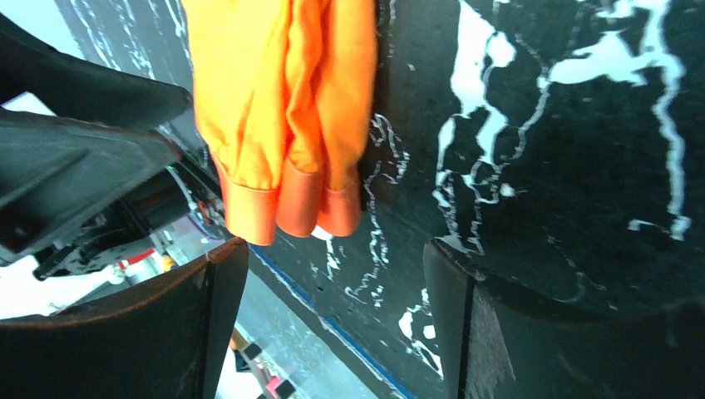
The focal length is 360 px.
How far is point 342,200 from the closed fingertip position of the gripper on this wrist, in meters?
0.024

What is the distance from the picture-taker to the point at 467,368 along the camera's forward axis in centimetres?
9.6

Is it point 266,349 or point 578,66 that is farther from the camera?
point 266,349

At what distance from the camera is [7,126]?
0.458 ft

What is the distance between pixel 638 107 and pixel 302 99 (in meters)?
0.099

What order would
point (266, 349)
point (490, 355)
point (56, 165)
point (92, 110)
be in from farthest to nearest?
point (266, 349)
point (92, 110)
point (56, 165)
point (490, 355)

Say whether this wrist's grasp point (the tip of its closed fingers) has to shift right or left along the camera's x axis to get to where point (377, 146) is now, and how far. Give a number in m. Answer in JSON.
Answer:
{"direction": "right", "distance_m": 0.018}

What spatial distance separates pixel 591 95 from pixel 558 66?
0.011 m

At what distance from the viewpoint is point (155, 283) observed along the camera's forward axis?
0.095m

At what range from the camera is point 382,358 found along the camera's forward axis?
0.890 ft

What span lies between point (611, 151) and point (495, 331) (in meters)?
0.054

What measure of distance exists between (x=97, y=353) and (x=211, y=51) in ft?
0.424

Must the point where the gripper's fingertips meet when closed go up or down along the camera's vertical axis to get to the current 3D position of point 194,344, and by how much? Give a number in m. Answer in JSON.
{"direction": "down", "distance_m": 0.021}

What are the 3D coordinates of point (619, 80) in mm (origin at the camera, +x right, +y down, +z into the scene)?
(61, -28, 81)

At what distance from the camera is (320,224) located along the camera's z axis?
179 millimetres

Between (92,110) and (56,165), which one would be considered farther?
(92,110)

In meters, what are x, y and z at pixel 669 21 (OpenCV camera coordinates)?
(0.062, -0.036, 0.071)

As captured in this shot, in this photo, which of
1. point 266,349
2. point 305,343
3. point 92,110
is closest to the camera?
point 92,110

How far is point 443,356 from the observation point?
12.1 centimetres

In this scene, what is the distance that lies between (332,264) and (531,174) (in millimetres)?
163

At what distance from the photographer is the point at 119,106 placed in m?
0.228

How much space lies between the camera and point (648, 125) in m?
0.081

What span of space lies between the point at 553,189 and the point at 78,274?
0.398m

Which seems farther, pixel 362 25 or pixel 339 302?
pixel 339 302

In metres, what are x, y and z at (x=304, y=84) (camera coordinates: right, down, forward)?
(-0.017, -0.042, 0.128)

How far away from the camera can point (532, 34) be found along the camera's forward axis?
0.291 feet

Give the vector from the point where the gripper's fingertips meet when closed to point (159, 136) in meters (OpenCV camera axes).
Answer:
(-0.082, -0.048, 0.016)
